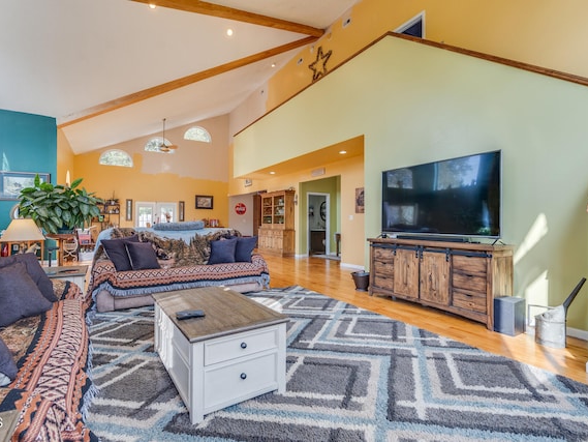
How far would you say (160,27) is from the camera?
4087 mm

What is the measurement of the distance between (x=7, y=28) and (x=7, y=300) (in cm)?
325

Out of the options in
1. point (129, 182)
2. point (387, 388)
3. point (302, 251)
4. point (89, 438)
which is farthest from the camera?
point (129, 182)

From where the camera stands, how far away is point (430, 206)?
11.9 ft

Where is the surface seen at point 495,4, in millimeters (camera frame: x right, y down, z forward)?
(2335, -2515, 3649)

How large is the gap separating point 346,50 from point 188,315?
5867 mm

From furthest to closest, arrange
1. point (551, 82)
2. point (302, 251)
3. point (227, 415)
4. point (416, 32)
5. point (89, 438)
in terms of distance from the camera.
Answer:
point (302, 251), point (416, 32), point (551, 82), point (227, 415), point (89, 438)

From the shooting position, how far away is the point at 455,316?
335 cm

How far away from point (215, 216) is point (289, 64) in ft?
19.5

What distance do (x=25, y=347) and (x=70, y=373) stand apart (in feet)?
1.23

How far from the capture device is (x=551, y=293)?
2911mm

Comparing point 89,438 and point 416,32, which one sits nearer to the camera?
point 89,438

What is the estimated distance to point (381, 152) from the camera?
4.40 meters

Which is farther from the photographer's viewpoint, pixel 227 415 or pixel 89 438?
pixel 227 415

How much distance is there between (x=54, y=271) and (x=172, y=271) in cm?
115

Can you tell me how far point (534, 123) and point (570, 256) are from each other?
125 centimetres

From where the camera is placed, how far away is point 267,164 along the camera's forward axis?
727 centimetres

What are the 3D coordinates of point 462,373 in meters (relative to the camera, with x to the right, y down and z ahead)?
(1.12, 1.02, 2.09)

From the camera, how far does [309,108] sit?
5.80 m

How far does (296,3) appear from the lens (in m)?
5.14

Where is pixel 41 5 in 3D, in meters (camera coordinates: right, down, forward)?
(-2.54, -2.16, 2.93)

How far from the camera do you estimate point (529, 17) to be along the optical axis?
334 cm

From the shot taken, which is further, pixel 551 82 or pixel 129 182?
pixel 129 182
